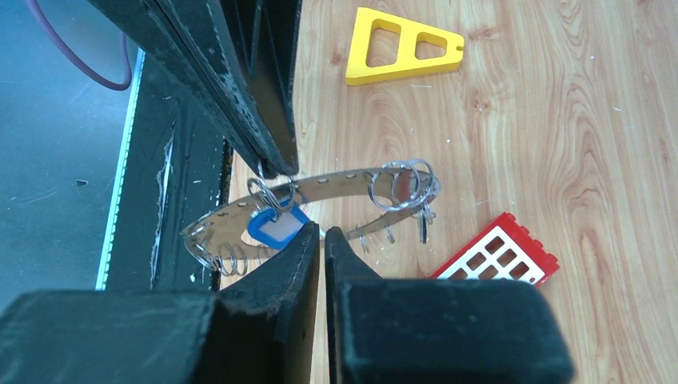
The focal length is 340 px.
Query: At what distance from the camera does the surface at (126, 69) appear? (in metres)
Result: 0.432 metres
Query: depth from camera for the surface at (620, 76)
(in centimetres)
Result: 36.1 centimetres
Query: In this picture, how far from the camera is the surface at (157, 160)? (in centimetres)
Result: 39.4 centimetres
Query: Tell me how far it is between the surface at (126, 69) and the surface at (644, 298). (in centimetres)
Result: 61.0 centimetres
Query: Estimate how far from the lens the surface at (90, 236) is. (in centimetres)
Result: 37.9 centimetres
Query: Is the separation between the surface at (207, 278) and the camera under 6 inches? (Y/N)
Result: N
